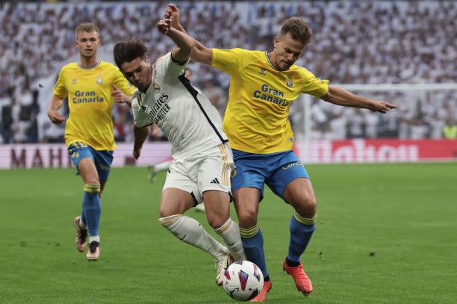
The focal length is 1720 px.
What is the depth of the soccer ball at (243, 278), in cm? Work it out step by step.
Edges: (222, 281), (263, 281)
True span ~ 30.3 cm
Span in the image = 263 - 222 = 41 px
Distance = focal length * true span / span in the image = 1720 * 30.3 / 41 = 1271.1 cm
